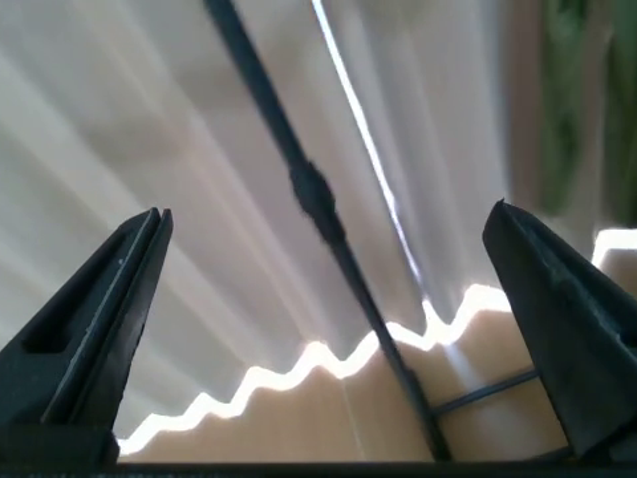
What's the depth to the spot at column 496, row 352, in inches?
40.3 in
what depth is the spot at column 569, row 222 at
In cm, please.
97.5 cm
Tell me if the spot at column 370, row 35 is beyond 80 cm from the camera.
no
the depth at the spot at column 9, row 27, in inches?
19.7 in
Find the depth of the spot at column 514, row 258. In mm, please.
160 mm
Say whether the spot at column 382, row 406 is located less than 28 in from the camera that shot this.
no
